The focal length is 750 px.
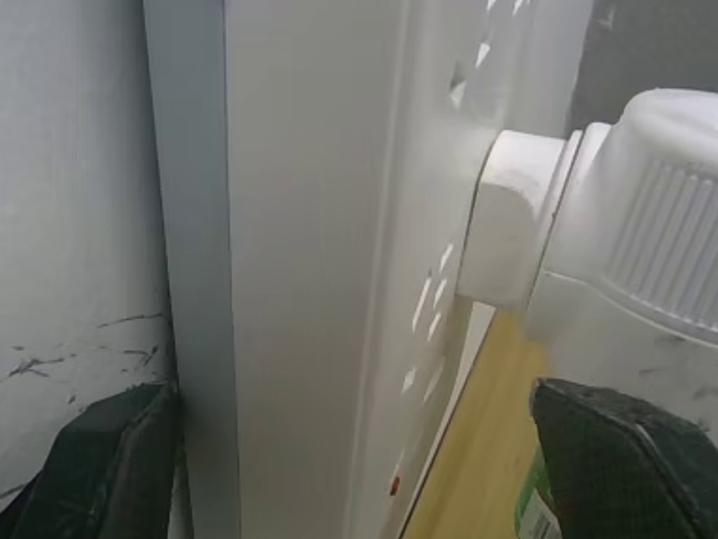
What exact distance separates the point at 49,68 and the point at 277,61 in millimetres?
22

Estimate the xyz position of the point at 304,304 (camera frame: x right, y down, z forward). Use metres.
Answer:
(-0.006, 0.004, 0.085)

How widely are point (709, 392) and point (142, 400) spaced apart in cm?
7.4

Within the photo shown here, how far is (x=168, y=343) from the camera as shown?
3.72 inches

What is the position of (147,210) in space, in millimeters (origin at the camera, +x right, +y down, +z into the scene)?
(-25, -7, 85)

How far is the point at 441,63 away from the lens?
82mm

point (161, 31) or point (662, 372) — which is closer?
point (161, 31)

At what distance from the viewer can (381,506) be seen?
11.8cm

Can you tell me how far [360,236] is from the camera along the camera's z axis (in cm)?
7.8

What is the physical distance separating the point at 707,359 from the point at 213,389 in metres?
0.064

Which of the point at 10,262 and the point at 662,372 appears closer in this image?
the point at 10,262

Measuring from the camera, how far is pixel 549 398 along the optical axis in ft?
0.284

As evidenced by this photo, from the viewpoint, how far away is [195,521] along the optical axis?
10.5 centimetres

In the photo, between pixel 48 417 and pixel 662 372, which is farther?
pixel 662 372

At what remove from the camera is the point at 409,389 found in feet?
0.374

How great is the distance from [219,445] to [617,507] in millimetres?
50

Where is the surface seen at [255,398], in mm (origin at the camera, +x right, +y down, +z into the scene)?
(-13, 16, 92)

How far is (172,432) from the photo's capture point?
8.1 centimetres

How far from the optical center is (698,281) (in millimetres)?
97

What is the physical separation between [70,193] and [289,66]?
0.090 ft
